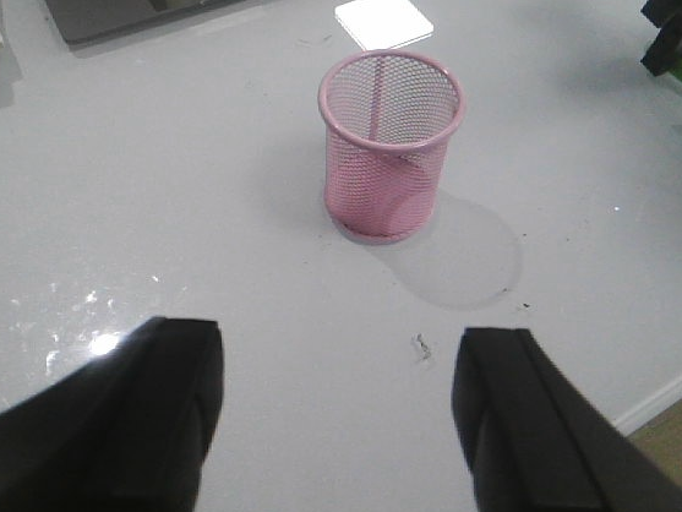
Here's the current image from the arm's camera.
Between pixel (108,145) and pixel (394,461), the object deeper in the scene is pixel (108,145).
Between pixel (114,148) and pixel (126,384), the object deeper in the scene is pixel (114,148).
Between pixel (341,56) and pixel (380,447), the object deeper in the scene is pixel (341,56).
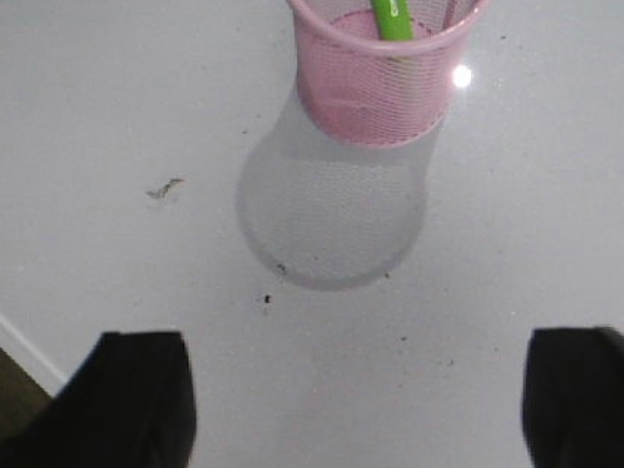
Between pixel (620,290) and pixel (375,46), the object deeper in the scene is pixel (620,290).
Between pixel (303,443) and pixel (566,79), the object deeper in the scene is pixel (566,79).
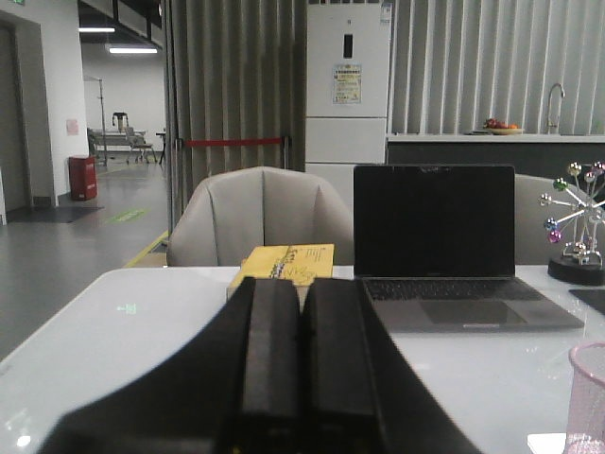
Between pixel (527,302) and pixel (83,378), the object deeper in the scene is pixel (527,302).
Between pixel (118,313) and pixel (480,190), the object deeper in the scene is pixel (480,190).
